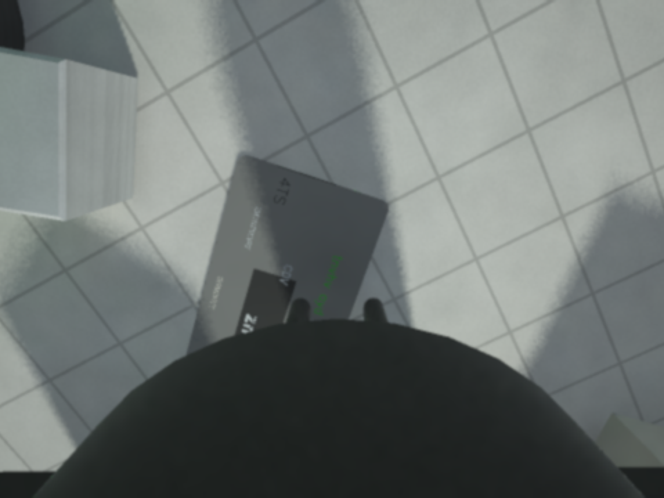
Measure how far the spot at pixel [195, 86] and the card at pixel [285, 251] are from each other.
a: 61 mm b: 38 mm
a
Tell me how far into the scene the block at pixel [42, 132] sits, measured from the camera.
a: 47 mm b: 222 mm c: 102 mm
c
Quick check: how far is the spot at pixel [248, 183] from the block at pixel [42, 132]?
a: 133 mm b: 59 mm c: 199 mm d: 88 mm
b
How far is the spot at pixel [386, 40] from the spot at pixel [157, 320]?
a: 286 mm b: 190 mm c: 126 mm
c
